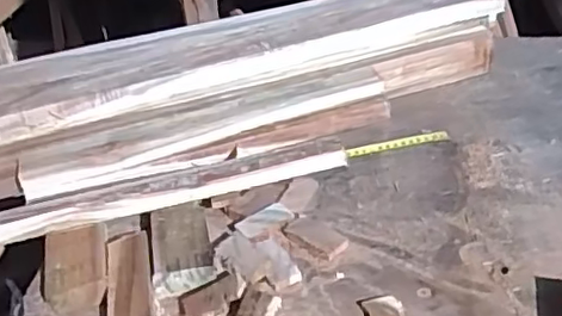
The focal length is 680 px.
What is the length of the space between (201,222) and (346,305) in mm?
179

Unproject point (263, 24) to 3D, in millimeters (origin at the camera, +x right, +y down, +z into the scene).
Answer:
(-26, -190, 954)

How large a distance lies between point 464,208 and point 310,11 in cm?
38.6

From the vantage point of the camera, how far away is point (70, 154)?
793 millimetres

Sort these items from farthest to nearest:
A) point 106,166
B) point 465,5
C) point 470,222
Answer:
point 465,5
point 106,166
point 470,222

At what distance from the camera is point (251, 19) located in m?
0.976

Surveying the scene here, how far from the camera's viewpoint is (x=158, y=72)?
0.870 m

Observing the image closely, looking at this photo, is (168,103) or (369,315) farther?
(168,103)

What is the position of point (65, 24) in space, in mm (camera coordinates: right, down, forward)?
(-690, -426, 2125)

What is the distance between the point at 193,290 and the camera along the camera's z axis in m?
0.664

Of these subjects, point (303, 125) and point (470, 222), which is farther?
point (303, 125)

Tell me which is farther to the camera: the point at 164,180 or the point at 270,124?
the point at 270,124

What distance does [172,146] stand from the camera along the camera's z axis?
80.9cm

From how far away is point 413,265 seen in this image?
0.683 metres

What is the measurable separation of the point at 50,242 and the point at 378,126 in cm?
43.0

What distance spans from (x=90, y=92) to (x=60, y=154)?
96 mm

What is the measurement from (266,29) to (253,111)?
16.0cm

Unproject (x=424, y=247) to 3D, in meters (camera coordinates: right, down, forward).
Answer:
(0.146, 0.091, 0.701)

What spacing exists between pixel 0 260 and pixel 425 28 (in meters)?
1.092

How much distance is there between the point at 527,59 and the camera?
101.0 cm

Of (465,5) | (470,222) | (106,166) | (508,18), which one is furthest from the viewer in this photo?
(508,18)

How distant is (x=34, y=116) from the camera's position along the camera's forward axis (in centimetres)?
82.6

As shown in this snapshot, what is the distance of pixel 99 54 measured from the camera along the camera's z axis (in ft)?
3.040
